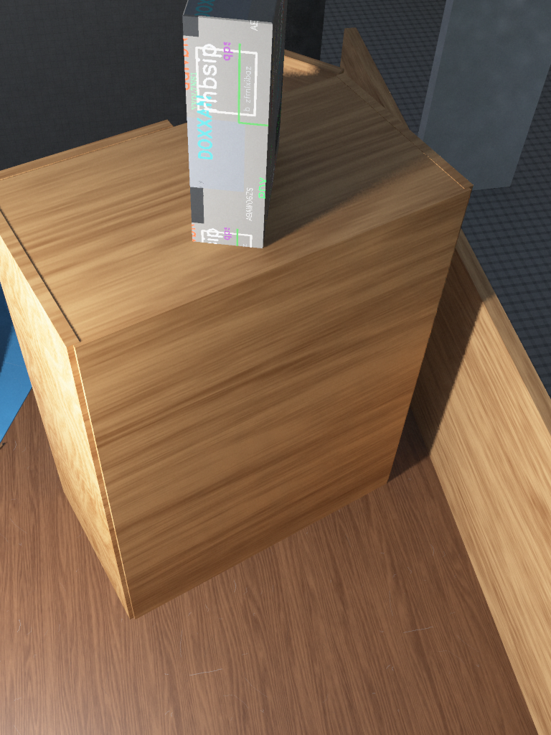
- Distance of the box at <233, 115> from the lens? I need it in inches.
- 24.4 inches
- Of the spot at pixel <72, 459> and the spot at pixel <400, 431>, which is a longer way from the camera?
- the spot at pixel <400, 431>
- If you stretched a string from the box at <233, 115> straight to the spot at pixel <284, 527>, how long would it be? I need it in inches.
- 25.2 inches
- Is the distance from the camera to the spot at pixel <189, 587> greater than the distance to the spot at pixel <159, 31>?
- nope
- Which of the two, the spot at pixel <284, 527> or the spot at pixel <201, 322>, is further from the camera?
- the spot at pixel <284, 527>
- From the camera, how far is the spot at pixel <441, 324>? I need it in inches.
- 44.1 inches
